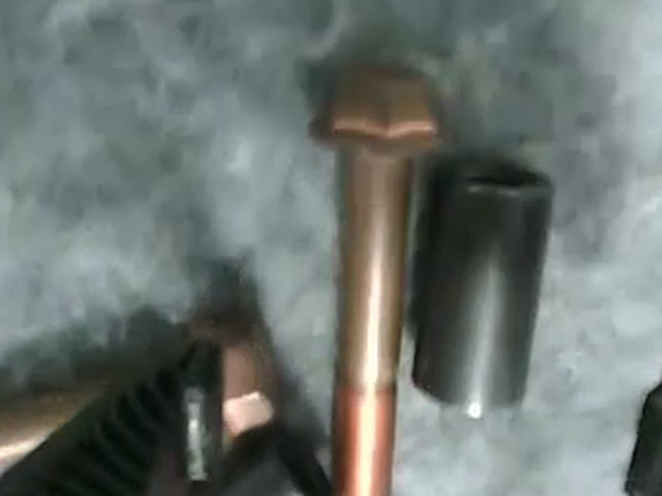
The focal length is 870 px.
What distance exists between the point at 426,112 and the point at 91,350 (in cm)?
6.8

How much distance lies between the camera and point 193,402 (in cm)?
11.3

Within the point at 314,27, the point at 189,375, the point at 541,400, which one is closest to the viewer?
the point at 189,375

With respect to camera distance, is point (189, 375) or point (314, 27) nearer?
point (189, 375)

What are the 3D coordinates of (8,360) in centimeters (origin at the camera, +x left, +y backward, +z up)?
(5.4, -14.4, -1.9)

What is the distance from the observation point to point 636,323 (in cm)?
15.4

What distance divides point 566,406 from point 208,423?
7.1cm

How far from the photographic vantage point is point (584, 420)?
158 mm

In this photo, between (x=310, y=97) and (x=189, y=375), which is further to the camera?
(x=310, y=97)

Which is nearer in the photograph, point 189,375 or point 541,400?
point 189,375

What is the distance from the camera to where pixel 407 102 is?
130 millimetres

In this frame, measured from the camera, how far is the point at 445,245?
137mm

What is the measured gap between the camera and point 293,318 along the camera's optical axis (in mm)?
147

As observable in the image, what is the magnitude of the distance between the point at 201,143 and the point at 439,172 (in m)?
0.039

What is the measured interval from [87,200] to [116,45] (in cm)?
2.5

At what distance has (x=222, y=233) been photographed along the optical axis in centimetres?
14.2

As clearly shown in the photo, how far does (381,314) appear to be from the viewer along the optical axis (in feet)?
0.456

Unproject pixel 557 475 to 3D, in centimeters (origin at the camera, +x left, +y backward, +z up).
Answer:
(-4.0, -16.0, -4.1)

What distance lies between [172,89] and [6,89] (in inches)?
1.01

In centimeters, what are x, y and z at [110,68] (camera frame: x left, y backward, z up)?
(3.4, -13.3, 2.8)

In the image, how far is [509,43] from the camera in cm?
13.9

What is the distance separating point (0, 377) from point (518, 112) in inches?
3.80

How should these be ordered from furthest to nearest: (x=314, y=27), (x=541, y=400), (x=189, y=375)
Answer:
(x=541, y=400) > (x=314, y=27) > (x=189, y=375)
